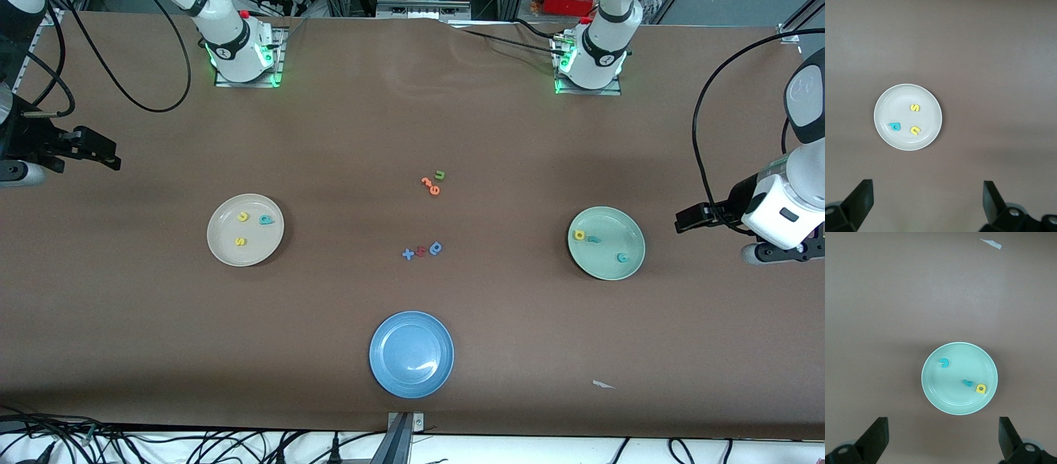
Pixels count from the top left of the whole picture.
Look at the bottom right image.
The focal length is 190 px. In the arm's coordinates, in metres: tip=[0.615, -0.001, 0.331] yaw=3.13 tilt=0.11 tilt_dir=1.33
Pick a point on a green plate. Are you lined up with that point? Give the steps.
Green plate: pixel (933, 386)
Spot straight below the gripper: (955, 349)
Gap right in the image ≈ -0.063 m
Gap up in the image ≈ -0.103 m
Image right, in the arm's axes = (cos(yaw), sin(yaw)) = (cos(3.13), sin(3.13)) = (-1.000, 0.012)
Image up, in the arm's axes = (-sin(yaw), cos(yaw)) = (-0.012, -1.000)
Move = gap right · image right + gap up · image up = -0.063 · (-1.000, 0.012) + (-0.103) · (-0.012, -1.000) = (0.064, 0.102) m
Goal = tip + move = (0.615, -0.001) + (0.064, 0.102) = (0.679, 0.101) m
Length of the move = √(0.064² + 0.102²) = 0.120 m
Lined up (within 0.02 m)? 0.120 ≥ 0.02, so no
